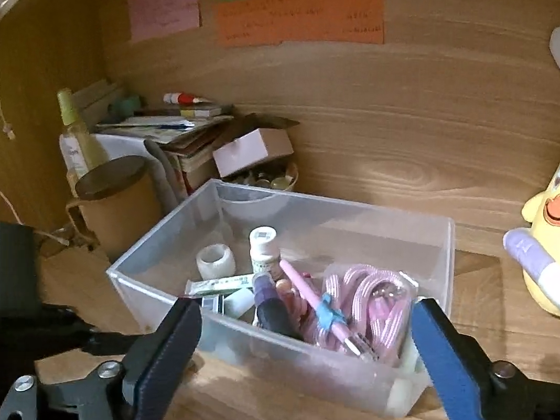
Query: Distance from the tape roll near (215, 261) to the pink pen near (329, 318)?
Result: 155 mm
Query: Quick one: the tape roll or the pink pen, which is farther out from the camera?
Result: the tape roll
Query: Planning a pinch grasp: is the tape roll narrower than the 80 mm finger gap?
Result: yes
